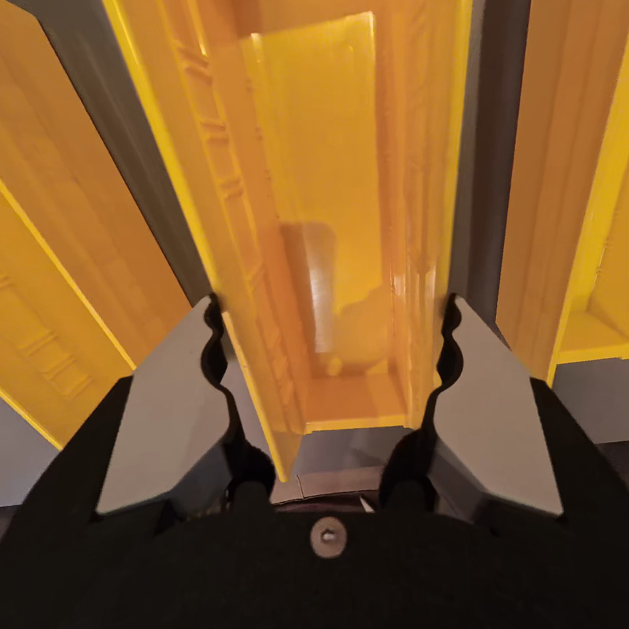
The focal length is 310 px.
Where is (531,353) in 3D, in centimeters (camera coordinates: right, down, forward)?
(14.8, 2.7, 19.8)

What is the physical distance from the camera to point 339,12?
166 millimetres

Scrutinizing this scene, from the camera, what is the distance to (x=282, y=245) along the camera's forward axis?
0.725ft

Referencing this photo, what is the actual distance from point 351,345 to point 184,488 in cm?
21.2

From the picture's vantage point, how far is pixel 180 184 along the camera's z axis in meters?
0.121

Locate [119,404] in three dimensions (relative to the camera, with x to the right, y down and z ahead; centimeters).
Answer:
(-4.9, 2.3, 8.0)

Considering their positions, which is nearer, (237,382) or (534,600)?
(534,600)

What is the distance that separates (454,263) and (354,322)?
0.098m

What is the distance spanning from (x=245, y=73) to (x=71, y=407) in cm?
27.1

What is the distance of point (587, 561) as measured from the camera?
46 mm

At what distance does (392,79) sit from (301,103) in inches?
2.17

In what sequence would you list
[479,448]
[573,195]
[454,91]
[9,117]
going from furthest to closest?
[9,117], [573,195], [454,91], [479,448]

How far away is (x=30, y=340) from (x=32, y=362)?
1.6cm

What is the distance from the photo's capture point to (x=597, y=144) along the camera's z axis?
0.124m

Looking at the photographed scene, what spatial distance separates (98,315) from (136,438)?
5.50 inches

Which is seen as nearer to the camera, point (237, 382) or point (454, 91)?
point (454, 91)

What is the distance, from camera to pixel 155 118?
0.111 metres

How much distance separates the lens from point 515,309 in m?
0.223

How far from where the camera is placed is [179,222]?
256 millimetres

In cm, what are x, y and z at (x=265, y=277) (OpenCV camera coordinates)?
(-2.8, -2.2, 18.4)

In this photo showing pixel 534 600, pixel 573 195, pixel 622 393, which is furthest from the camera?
pixel 622 393

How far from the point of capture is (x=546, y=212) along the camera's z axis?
168 mm

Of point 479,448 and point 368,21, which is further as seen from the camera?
point 368,21
